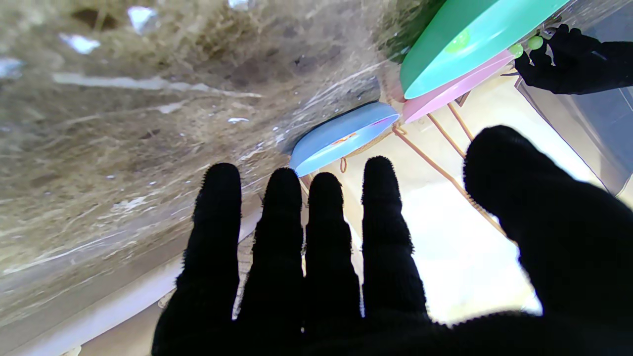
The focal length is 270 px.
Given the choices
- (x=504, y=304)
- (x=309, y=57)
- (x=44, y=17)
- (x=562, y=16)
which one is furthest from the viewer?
(x=504, y=304)

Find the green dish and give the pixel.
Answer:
(445, 55)

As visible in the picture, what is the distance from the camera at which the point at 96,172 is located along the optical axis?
5.51 inches

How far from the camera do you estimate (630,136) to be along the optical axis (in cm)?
70.0

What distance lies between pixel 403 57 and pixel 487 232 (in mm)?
583

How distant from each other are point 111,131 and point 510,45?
0.957ft

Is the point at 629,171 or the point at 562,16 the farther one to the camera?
the point at 629,171

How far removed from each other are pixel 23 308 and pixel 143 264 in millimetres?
154

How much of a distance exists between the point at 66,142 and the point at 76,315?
0.539 meters

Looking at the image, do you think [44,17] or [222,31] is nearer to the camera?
[44,17]

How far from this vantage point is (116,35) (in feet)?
0.250

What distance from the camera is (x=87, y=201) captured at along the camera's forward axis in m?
0.166

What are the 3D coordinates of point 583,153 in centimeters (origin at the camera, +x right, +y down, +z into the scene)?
(69.5, -5.6, 69.4)

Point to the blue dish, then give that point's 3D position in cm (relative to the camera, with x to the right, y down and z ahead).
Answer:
[341, 136], at (2.3, -3.7, 25.7)

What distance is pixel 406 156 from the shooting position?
66.7 centimetres

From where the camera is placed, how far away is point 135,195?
0.638 ft

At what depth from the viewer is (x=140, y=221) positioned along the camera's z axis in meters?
0.266

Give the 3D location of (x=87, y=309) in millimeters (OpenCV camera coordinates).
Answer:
(-403, 236, 466)

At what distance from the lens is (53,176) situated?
12.3cm
